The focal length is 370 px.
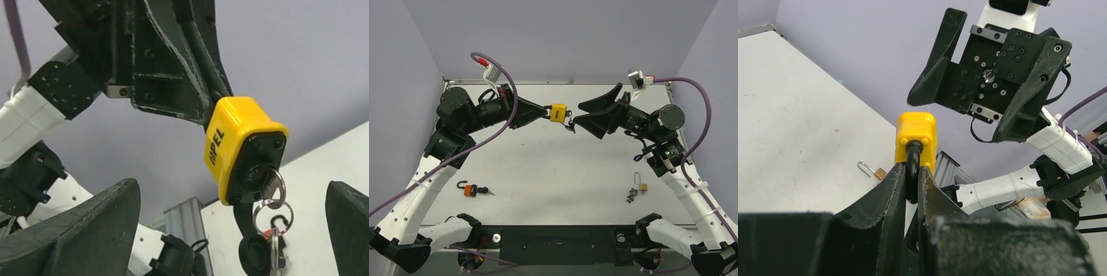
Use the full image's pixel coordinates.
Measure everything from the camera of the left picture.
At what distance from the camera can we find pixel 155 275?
59.4cm

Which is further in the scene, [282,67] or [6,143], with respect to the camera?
[282,67]

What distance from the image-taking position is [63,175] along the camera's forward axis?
57.6 cm

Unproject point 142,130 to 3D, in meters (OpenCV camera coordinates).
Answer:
(-0.088, -0.015, 0.833)

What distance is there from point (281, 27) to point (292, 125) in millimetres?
234

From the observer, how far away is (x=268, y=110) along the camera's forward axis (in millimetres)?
836

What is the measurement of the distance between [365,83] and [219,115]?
0.765 metres

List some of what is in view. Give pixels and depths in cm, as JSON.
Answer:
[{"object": "key", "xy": [271, 186], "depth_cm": 17.8}]

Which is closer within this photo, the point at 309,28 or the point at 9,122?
the point at 9,122

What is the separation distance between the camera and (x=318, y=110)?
2.783ft

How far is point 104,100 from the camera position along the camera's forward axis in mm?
793

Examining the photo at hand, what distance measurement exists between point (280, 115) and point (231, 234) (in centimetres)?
29.2

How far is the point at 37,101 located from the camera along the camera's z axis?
1.359 feet

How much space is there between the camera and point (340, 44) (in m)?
0.776

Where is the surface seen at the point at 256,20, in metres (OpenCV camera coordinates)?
(0.146, -0.236, 0.738)

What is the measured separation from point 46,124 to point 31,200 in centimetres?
15.8

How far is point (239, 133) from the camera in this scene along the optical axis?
16.9 centimetres

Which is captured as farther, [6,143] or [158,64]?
[6,143]
